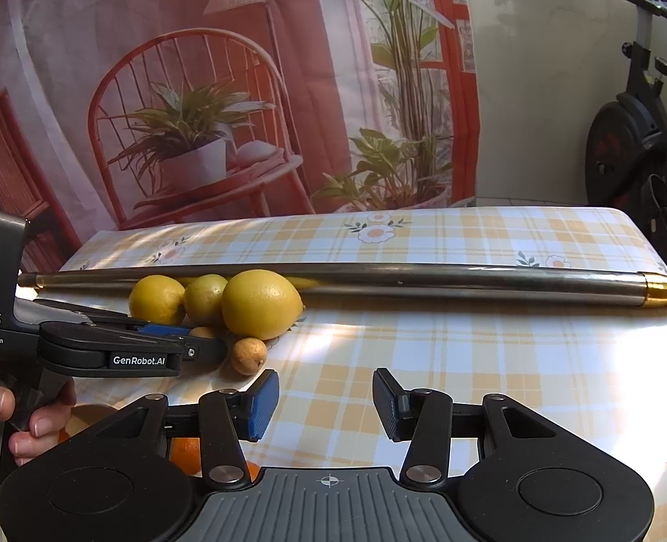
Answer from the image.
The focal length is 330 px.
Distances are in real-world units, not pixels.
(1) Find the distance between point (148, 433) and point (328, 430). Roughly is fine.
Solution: Around 15 cm.
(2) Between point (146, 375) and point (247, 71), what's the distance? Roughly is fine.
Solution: I'd say 60 cm.
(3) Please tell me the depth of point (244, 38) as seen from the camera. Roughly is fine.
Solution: The depth is 51 cm.
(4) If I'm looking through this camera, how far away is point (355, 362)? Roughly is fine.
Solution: 23 cm, roughly.
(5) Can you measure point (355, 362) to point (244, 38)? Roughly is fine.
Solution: Around 61 cm.
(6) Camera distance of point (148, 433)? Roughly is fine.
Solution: 6 cm.
